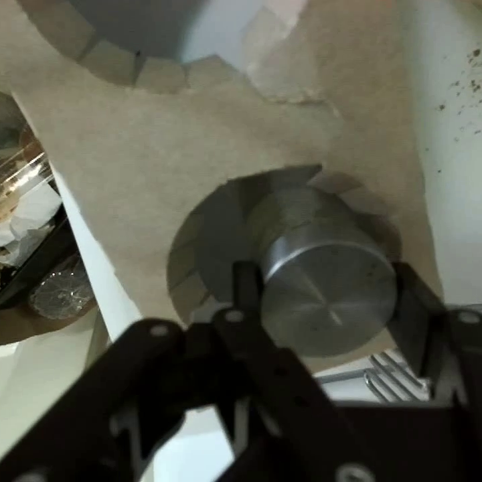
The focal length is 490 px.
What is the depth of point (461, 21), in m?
0.209
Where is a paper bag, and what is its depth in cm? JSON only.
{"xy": [164, 128], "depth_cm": 14.4}
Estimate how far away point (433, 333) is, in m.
0.130
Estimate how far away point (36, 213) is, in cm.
46.2
